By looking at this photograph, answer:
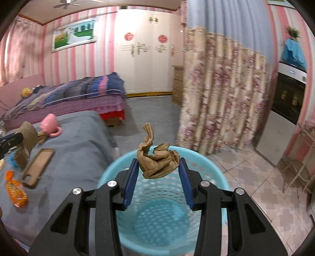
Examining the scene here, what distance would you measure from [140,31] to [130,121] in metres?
2.03

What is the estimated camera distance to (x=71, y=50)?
1988 mm

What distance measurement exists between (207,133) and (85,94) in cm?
120.2

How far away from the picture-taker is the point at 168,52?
7.797 ft

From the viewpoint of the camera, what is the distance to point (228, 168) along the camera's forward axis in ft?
2.84

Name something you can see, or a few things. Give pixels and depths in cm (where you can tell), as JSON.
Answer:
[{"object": "light-blue basket", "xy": [209, 163], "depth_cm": 24.9}, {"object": "crumpled brown paper bag", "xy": [157, 163], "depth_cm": 11.1}, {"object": "tiled floor", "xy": [256, 187]}]

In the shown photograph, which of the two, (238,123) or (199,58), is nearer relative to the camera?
(199,58)

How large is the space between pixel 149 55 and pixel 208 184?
277.7cm

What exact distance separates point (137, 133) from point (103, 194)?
4.212 ft

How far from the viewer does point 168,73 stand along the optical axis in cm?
262.9

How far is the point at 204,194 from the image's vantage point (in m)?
0.07

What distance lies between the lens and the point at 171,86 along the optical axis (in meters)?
2.81

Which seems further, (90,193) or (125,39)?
(125,39)

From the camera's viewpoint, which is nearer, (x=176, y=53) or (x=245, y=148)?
(x=245, y=148)

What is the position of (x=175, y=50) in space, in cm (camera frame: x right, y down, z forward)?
(40.0, -184.7, 239.0)

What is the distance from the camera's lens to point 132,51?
2.14 m

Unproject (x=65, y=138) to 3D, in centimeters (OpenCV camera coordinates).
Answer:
(-31.0, 3.2, 32.0)

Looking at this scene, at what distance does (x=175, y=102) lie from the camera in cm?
231.8
